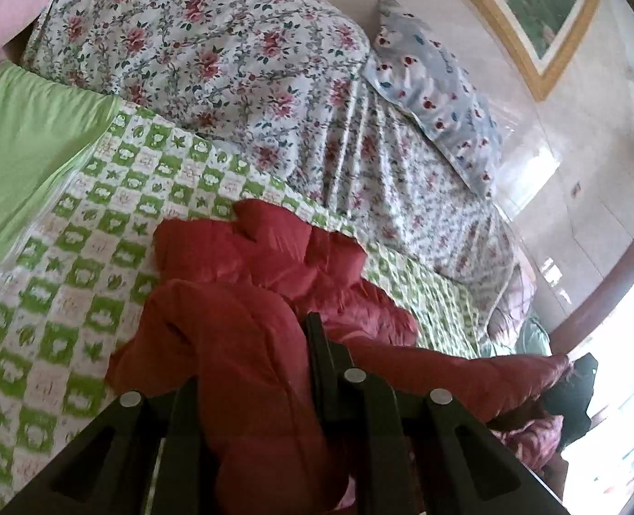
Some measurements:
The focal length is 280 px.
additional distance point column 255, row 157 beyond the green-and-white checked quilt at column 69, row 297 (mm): 286
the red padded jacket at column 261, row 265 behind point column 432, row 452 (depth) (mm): 267
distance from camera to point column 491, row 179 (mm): 671
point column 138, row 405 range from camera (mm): 63
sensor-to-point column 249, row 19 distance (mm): 318
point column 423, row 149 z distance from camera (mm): 616
